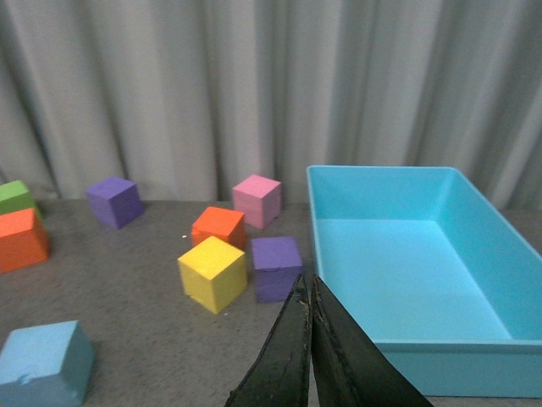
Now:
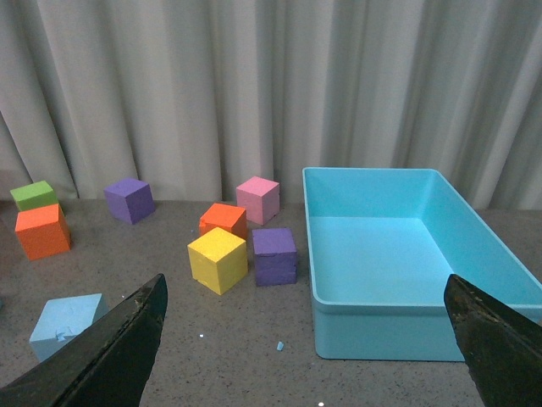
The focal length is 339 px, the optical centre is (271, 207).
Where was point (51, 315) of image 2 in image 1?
[14, 351]
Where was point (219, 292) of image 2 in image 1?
[215, 311]
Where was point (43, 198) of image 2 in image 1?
[17, 201]
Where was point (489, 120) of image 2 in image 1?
[512, 112]
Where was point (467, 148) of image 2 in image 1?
[486, 143]
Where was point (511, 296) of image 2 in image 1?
out of view
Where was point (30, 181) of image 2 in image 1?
[4, 180]
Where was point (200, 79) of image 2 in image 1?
[191, 66]
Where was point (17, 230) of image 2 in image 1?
out of view
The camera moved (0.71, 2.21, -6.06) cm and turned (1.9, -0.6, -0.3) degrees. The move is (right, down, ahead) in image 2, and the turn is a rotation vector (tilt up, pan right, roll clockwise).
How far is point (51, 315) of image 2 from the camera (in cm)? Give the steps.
Same point in image 1: (14, 351)
Lens distortion: small
Corrected for the turn = (14, 351) rotated by (-1.9, 0.6, 0.3) degrees = (15, 362)
Shift in y = 362 - 315 = 47 px
Pixels from centre = 362 - 207 = 155 px
Depth = (focal length * move down - pixels from centre * move ahead) / shift = (339 * 2.21 - 155 * (-6.06)) / 47 = (749.19 - (-939.3)) / 47 = 1688.49 / 47 = 35.9 cm
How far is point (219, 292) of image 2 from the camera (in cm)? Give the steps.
Same point in image 1: (215, 311)
Lens distortion: small
Corrected for the turn = (215, 311) rotated by (-1.9, 0.6, 0.3) degrees = (217, 323)
Shift in y = 323 - 292 = 31 px
Pixels from centre = 323 - 207 = 116 px
Depth = (focal length * move down - pixels from centre * move ahead) / shift = (339 * 2.21 - 116 * (-6.06)) / 31 = (749.19 - (-702.96)) / 31 = 1452.15 / 31 = 46.8 cm
